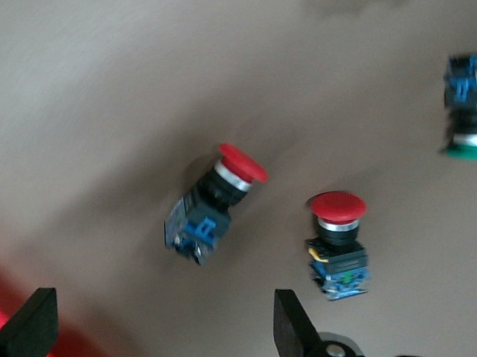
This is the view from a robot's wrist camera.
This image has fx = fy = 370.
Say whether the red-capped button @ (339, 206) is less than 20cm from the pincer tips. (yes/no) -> yes
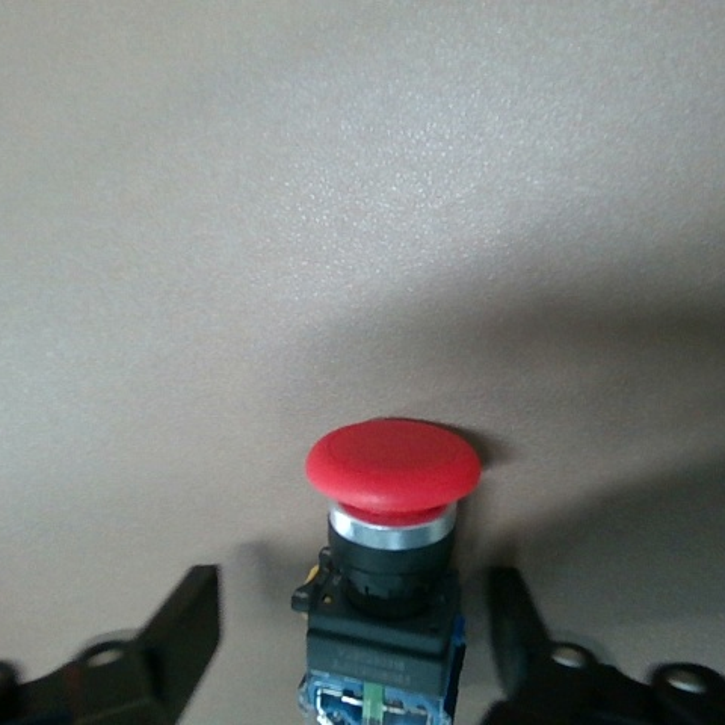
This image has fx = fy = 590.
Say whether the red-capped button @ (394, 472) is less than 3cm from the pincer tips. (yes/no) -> no
